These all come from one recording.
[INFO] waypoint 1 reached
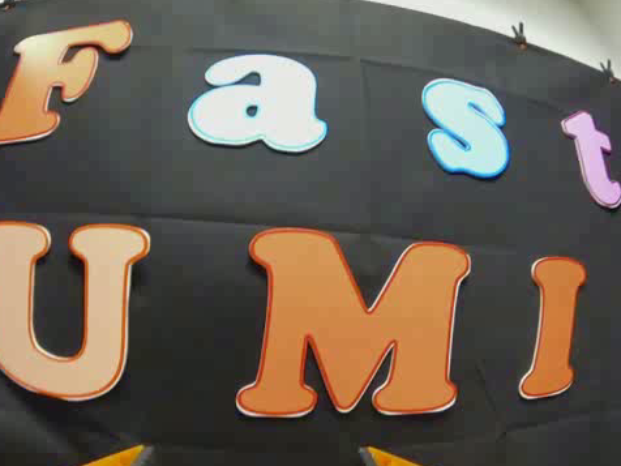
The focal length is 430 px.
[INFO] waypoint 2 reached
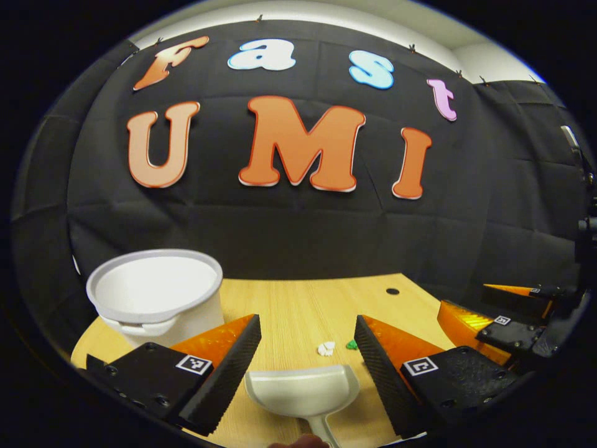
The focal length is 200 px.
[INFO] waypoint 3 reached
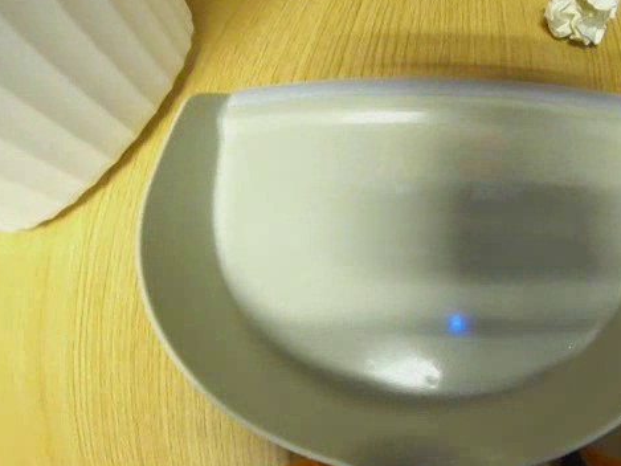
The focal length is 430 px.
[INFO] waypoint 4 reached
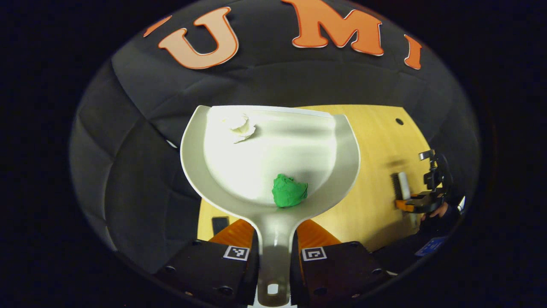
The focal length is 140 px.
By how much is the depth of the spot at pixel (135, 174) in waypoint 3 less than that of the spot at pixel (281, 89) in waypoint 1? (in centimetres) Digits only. 41.5
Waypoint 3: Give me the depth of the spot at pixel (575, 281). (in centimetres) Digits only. 14.4
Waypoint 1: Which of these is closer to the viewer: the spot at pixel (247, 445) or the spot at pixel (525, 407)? spot at pixel (247, 445)
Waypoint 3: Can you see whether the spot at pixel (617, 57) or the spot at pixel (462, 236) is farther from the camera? spot at pixel (617, 57)
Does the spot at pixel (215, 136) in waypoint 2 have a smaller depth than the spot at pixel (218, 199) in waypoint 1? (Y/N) Y
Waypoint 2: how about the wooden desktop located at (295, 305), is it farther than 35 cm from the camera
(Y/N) Y
